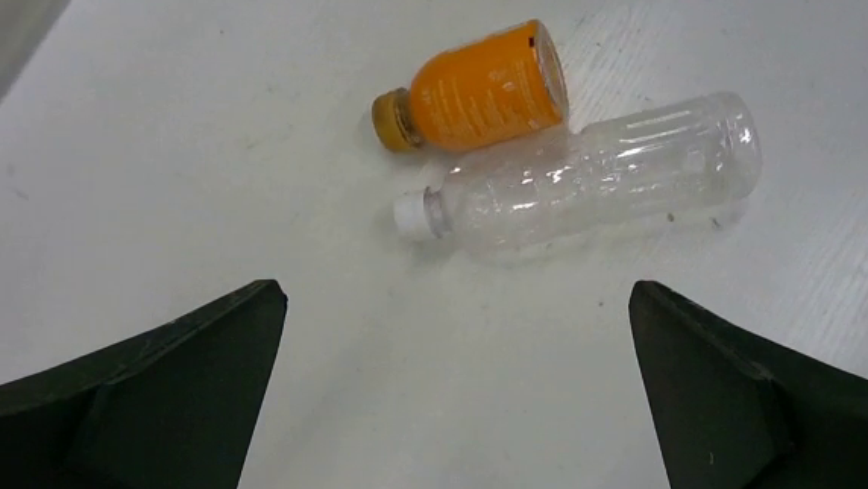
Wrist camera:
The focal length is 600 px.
* **lateral gap from the jaws to the orange bottle:** 0.6 centimeters to the right
* **forward gap from the gripper tips along the gripper's pointing direction to the orange bottle:** 19.7 centimeters
